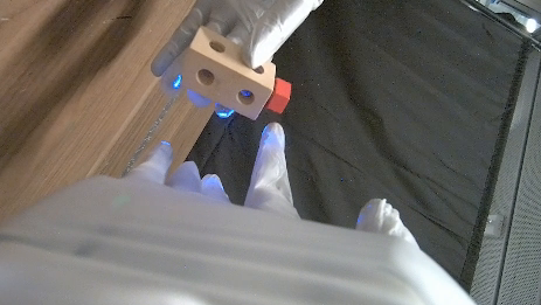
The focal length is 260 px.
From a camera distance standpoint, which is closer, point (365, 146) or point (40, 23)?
point (40, 23)

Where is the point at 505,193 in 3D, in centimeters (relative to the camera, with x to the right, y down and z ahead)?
(129.2, 21.1, 156.7)

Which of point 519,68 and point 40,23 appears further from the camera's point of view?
point 519,68

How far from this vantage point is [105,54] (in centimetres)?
25.4

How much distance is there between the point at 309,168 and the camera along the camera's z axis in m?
0.74

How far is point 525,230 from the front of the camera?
1.42 metres

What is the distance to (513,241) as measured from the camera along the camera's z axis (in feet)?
4.68

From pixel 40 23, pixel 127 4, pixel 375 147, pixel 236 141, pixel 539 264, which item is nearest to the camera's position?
pixel 40 23

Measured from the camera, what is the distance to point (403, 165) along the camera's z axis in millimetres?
801

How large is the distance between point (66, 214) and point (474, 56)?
1.19 metres

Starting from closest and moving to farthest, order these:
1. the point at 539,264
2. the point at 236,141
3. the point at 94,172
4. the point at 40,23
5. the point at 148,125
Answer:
the point at 40,23
the point at 94,172
the point at 148,125
the point at 236,141
the point at 539,264

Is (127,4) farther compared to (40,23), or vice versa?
(127,4)

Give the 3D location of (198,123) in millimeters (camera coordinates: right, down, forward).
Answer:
(-185, -68, 641)

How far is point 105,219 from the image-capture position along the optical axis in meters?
0.07

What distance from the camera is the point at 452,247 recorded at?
76.5cm

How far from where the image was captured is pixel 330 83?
823mm

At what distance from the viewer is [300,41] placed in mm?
841

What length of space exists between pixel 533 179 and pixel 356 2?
1401 mm

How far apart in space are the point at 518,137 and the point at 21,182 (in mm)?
2236

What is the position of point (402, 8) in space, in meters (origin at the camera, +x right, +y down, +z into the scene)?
(0.447, -0.455, 0.939)

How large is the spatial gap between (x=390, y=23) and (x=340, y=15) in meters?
0.17

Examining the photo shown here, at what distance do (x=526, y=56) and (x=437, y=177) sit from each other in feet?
1.87

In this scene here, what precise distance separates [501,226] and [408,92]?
114.3 centimetres
